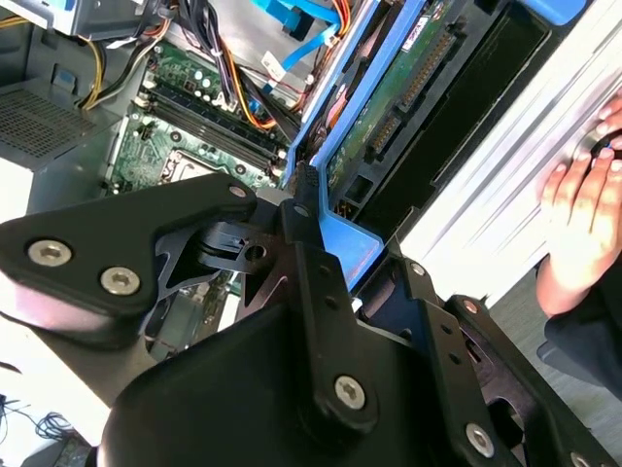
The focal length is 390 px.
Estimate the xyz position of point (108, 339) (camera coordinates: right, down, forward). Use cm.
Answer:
(-3.5, 1.9, 6.6)

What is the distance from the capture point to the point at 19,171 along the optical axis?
276 millimetres

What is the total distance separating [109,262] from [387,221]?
10.2cm

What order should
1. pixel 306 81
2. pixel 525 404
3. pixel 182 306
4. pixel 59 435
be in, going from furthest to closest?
pixel 59 435
pixel 182 306
pixel 306 81
pixel 525 404

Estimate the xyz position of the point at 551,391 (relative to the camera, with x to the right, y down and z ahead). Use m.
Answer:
(0.062, 0.041, 0.097)

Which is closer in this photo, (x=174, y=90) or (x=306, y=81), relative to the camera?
(x=306, y=81)

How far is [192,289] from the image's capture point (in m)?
0.479

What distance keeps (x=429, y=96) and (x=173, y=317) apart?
0.382 metres

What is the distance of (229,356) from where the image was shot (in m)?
0.069

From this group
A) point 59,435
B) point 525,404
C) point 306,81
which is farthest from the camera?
point 59,435

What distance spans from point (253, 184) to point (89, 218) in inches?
14.05

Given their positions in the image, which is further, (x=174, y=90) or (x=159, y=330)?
(x=159, y=330)

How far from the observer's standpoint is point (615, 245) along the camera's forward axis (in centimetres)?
40.9

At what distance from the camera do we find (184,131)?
15.82 inches

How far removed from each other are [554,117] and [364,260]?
38.6 cm

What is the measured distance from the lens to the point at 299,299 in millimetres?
82

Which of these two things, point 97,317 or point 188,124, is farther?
point 188,124

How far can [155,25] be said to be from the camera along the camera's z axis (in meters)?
0.330

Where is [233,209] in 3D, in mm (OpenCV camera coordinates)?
(-21, -6, 106)

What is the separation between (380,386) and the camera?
0.255ft

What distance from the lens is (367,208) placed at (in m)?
0.147

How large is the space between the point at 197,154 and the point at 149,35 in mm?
121

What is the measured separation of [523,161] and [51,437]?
240.2 centimetres
